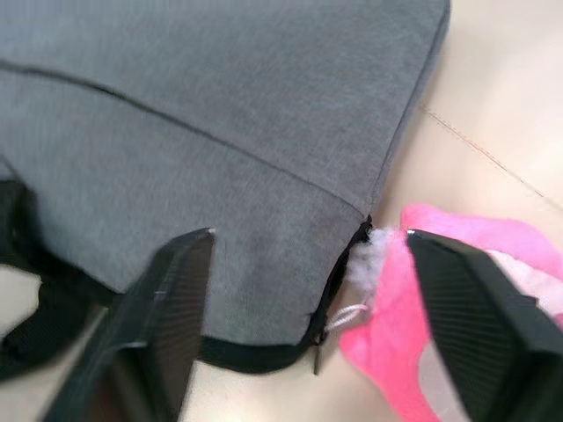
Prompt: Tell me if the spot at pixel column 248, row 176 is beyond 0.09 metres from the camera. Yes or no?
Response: yes

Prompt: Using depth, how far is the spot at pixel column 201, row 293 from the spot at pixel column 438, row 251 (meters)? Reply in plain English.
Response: Somewhere around 0.061 metres.

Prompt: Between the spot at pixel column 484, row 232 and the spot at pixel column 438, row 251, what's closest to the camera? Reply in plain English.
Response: The spot at pixel column 438, row 251 is closer to the camera.

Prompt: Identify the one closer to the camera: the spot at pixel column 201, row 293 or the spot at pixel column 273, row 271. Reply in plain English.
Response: The spot at pixel column 201, row 293 is nearer.

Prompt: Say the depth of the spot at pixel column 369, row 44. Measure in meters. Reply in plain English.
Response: It's 0.184 metres away.

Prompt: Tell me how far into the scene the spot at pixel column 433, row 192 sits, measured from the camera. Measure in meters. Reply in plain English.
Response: Roughly 0.185 metres.

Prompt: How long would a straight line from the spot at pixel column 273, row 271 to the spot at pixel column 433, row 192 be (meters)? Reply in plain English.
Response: About 0.104 metres, straight-line.

